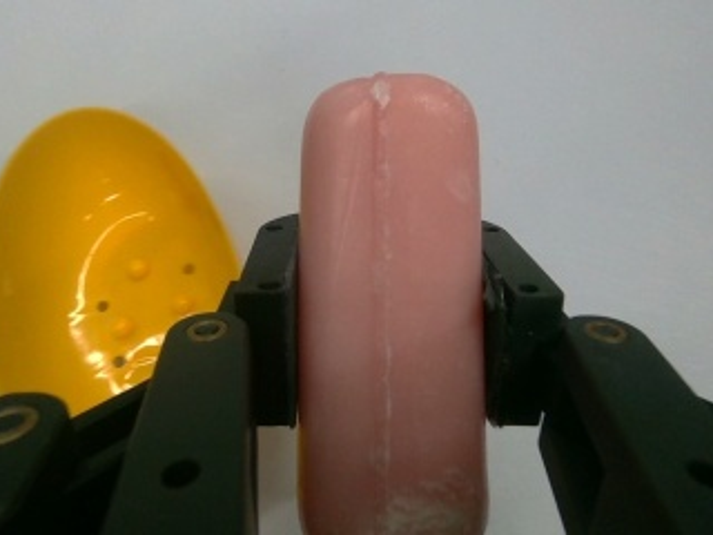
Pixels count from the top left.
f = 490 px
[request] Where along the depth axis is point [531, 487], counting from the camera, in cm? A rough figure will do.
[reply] 18cm
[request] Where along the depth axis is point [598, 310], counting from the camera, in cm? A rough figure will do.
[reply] 20cm
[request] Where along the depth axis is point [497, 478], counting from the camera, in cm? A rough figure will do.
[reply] 18cm
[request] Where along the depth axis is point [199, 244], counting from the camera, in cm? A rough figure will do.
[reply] 17cm
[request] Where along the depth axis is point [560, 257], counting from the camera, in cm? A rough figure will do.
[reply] 21cm
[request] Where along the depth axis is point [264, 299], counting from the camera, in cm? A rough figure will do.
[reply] 8cm
